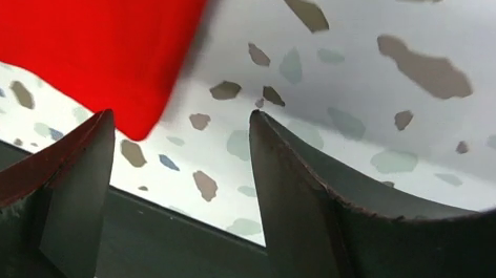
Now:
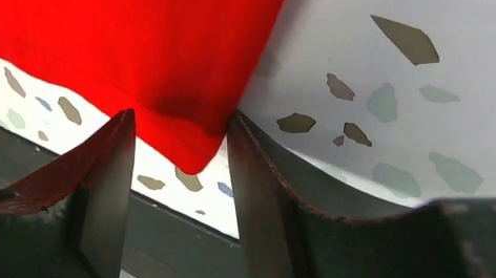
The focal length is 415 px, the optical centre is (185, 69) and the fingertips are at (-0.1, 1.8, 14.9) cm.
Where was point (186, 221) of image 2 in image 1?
[129, 199]
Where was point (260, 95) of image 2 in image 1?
[195, 66]
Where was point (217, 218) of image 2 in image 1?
[158, 192]
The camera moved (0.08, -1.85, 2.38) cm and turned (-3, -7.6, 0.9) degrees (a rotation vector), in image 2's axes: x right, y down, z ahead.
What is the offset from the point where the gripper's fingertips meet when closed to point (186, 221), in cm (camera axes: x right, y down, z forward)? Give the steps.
Same point in image 1: (129, 199)
Lens distortion: small
With the camera's turn undone = (129, 199) rotated by (3, 7.6, -0.9) degrees = (187, 175)
Shift in y = 175 − 221 = -46 px
Pixels from centre = 175 − 69 = 106 px
Depth = (focal length × move down − pixels from centre × move ahead) / shift = (415 × (-1.85) − 106 × 2.38) / (-46) = (-767.75 − 252.28) / (-46) = -1020.03 / (-46) = 22.2 cm
Right of the camera = (x − centre x) × depth / focal length = (186 − 185) × 22.2 / 415 = 0.1 cm
Down from the camera = (y − centre y) × depth / focal length = (221 − 69) × 22.2 / 415 = 8.1 cm
From the fingertips = (right, down, depth) − fingertips = (0.1, 8.1, 22.2) − (-0.1, 1.8, 14.9) = (0.2, 6.3, 7.3) cm
Would closing now pinch that exact spot? no
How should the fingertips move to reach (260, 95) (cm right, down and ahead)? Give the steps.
Same point in image 1: (195, 66)
Lens distortion: small
With the camera's turn undone = (195, 66) rotated by (3, 7.6, -0.9) degrees = (250, 43)
Shift in y = 43 − 95 = -52 px
Pixels from centre = 43 − 69 = -26 px
Depth = (focal length × move down − pixels from centre × move ahead) / shift = (415 × (-1.85) − (-26) × 2.38) / (-52) = (-767.75 − (-61.88)) / (-52) = -705.87 / (-52) = 13.6 cm
Right of the camera = (x − centre x) × depth / focal length = (260 − 185) × 13.6 / 415 = 2.5 cm
Down from the camera = (y − centre y) × depth / focal length = (95 − 69) × 13.6 / 415 = 0.9 cm
From the fingertips = (right, down, depth) − fingertips = (2.5, 0.9, 13.6) − (-0.1, 1.8, 14.9) = (2.6, -0.9, -1.3) cm
Would closing now pinch that exact spot? maybe
